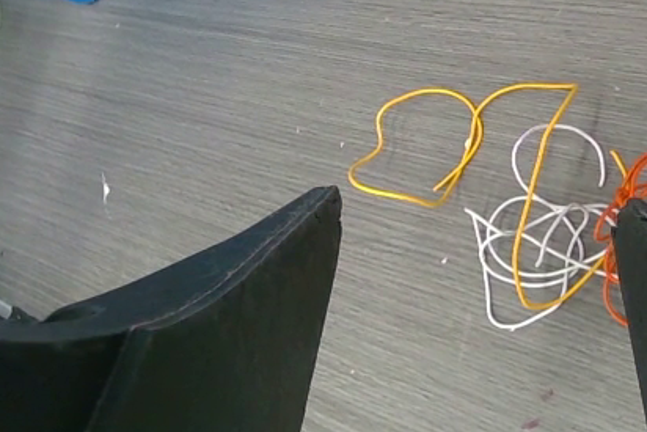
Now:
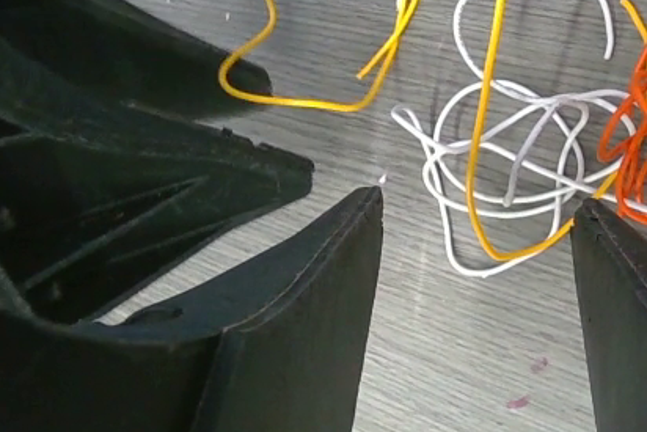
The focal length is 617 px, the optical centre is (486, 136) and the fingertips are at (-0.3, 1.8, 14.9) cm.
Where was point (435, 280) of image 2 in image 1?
[476, 333]
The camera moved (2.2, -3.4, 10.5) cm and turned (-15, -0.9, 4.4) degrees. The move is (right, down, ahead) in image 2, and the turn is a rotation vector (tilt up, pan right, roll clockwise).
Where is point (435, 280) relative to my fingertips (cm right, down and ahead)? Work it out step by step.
Same point in image 1: (476, 333)
Lens distortion: small
With the camera's turn undone = (476, 333) rotated by (15, 0.9, -4.4) degrees = (494, 165)
Disparity in y = 165 − 280 = -115 px
Pixels from centre = 165 − 136 = 29 px
Depth = (focal length × move down − pixels from centre × move ahead) / disparity = (617 × (-3.4) − 29 × 10.5) / (-115) = (-2097.8 − 304.5) / (-115) = -2402.3 / (-115) = 20.9 cm
Right of the camera = (x − centre x) × depth / focal length = (435 − 486) × 20.9 / 617 = -1.7 cm
Down from the camera = (y − centre y) × depth / focal length = (280 − 136) × 20.9 / 617 = 4.9 cm
From the fingertips = (right, down, depth) − fingertips = (-1.7, 4.9, 20.9) − (-0.3, 1.8, 14.9) = (-1.4, 3.1, 6.0) cm
Between the fingers? no
